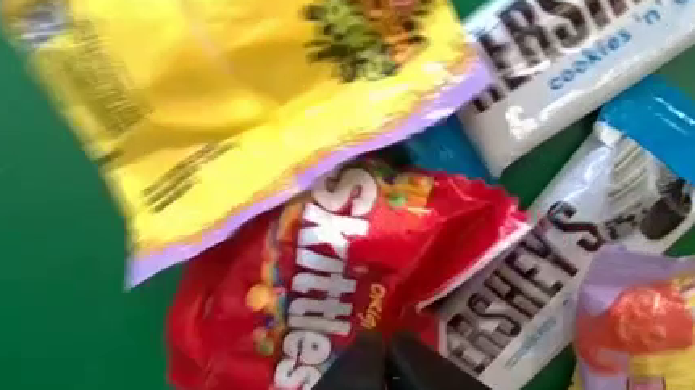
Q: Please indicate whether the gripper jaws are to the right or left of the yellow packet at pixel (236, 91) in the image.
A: Right.
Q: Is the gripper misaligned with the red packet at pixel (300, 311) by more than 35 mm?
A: No.
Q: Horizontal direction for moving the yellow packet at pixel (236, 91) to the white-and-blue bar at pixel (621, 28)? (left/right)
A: Right.
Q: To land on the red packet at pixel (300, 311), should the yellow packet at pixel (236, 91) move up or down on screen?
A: Down.
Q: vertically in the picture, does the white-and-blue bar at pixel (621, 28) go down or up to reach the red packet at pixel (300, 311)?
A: Down.
